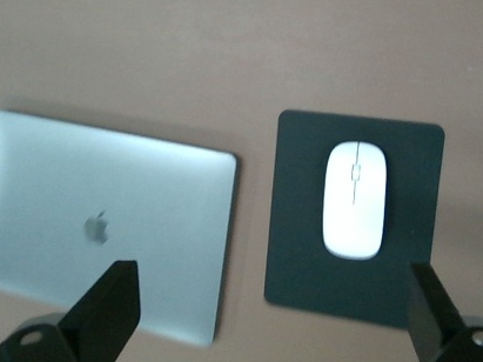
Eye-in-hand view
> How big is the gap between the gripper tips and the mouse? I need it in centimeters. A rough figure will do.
Approximately 28 centimetres
